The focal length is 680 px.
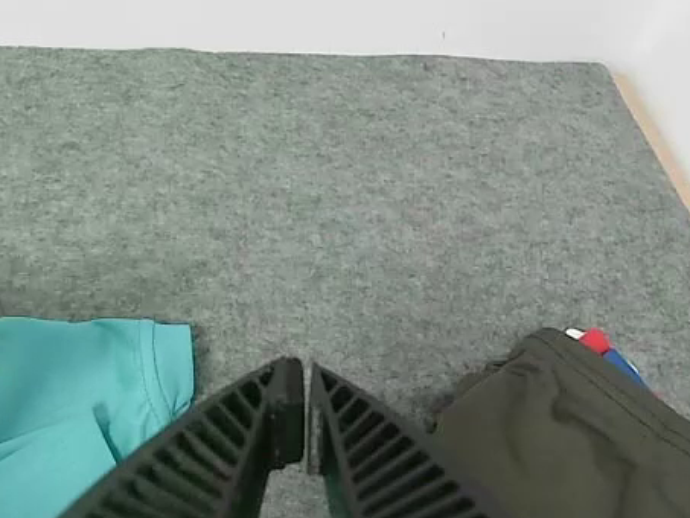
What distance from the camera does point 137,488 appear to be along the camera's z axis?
0.09 m

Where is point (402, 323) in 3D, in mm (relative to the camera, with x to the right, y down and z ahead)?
(37, 42, 442)

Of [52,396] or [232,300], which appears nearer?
[52,396]

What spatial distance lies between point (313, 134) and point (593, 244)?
227mm

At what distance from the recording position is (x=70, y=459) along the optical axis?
1.097 feet

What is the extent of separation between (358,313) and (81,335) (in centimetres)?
16.5

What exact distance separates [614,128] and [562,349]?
0.948 ft

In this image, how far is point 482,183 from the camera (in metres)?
0.53

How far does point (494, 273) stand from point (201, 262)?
20.2 centimetres

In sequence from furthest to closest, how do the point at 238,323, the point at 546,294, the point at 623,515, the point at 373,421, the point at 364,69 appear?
the point at 364,69 → the point at 546,294 → the point at 238,323 → the point at 623,515 → the point at 373,421

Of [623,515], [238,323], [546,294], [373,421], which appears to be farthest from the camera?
[546,294]

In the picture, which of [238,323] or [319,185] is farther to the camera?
[319,185]

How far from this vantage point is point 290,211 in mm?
472

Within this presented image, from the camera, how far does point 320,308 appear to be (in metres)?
0.43

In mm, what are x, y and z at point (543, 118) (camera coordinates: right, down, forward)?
(169, -120, 586)

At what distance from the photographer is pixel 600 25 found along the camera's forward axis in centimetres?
60.1

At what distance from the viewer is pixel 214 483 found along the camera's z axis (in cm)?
9.7

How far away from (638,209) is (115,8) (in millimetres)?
425

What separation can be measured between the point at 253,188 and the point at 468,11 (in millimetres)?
237

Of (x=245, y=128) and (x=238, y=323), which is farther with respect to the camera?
(x=245, y=128)

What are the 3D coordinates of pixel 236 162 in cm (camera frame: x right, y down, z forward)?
(-7.6, -6.8, 48.5)

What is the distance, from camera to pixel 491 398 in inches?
14.42

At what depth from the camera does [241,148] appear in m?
0.49
